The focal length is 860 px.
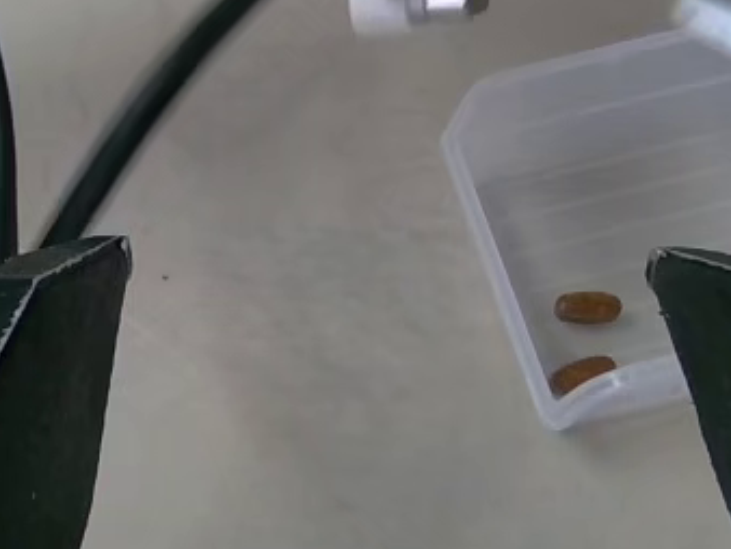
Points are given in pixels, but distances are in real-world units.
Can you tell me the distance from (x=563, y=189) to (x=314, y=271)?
84mm

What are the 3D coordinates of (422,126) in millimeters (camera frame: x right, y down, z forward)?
(19, -51, 293)

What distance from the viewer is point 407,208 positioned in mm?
279

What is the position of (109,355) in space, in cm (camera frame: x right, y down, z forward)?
(-2.9, 0.9, 9.5)

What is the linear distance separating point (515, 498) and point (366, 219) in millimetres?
97

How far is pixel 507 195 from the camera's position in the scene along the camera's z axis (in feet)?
0.910

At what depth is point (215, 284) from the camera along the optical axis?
0.883ft

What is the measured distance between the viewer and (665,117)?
0.288 m

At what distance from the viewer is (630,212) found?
0.273 m

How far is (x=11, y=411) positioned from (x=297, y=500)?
0.575 ft

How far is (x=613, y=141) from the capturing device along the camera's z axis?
285 millimetres

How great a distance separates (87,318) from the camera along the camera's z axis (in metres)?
0.087

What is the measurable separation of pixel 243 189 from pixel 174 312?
0.049 m

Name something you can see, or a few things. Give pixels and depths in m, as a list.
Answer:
- box [706,221]: 0.270 m

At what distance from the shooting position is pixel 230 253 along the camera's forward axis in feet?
0.898
